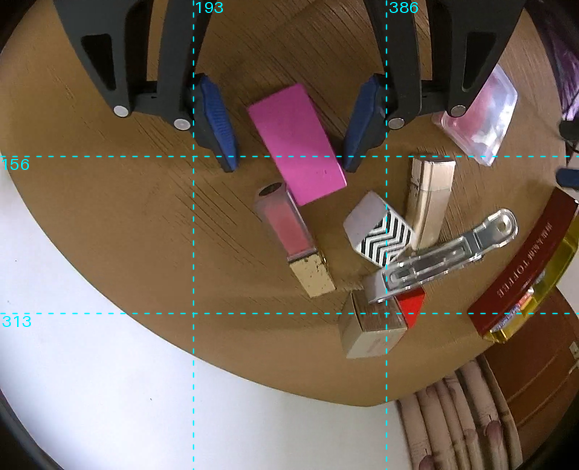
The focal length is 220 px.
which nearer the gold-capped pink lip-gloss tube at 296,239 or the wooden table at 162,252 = gold-capped pink lip-gloss tube
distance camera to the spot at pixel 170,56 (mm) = 42
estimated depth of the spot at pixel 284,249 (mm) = 138
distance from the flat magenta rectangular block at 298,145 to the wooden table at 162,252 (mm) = 133
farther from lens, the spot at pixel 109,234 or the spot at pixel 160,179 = spot at pixel 109,234
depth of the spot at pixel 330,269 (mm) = 172
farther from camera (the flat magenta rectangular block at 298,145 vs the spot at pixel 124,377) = spot at pixel 124,377
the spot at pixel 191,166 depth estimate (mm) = 128
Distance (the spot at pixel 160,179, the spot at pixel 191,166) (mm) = 26
